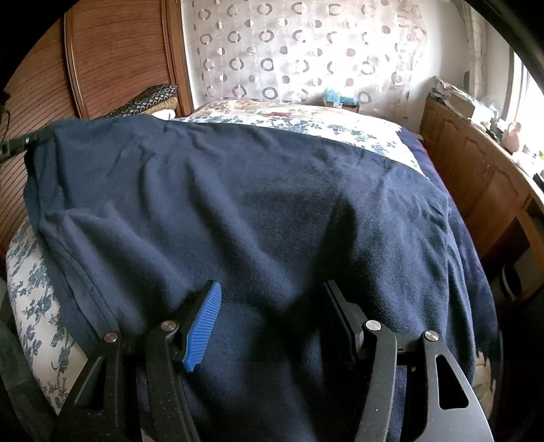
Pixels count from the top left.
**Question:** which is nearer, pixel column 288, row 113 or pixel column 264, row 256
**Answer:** pixel column 264, row 256

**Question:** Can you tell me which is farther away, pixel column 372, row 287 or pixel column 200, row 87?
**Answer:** pixel column 200, row 87

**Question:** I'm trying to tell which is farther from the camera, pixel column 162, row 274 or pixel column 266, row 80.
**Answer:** pixel column 266, row 80

